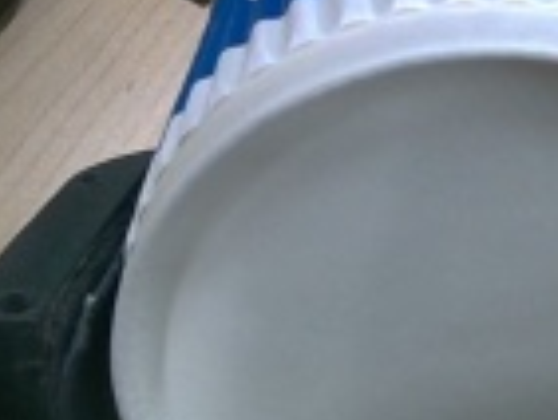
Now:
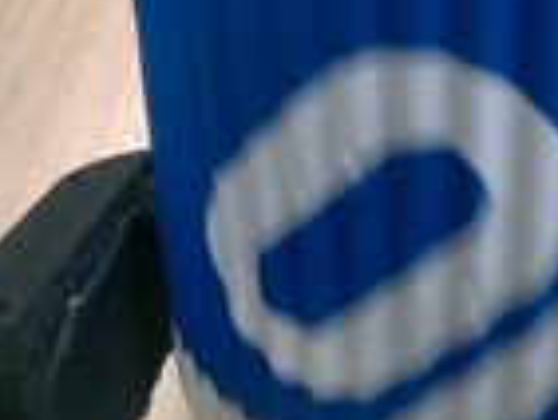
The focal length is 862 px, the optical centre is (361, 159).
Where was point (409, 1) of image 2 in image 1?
moved
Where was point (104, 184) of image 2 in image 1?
on the gripper
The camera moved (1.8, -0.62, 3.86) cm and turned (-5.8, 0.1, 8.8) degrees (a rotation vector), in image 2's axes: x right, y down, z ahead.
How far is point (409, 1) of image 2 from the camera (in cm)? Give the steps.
In image 1: it moved, so can't triangulate
Estimated depth ≈ 5.1 cm
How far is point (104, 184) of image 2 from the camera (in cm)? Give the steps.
In image 1: it moves with the camera, so can't triangulate
Estimated depth ≈ 8.7 cm
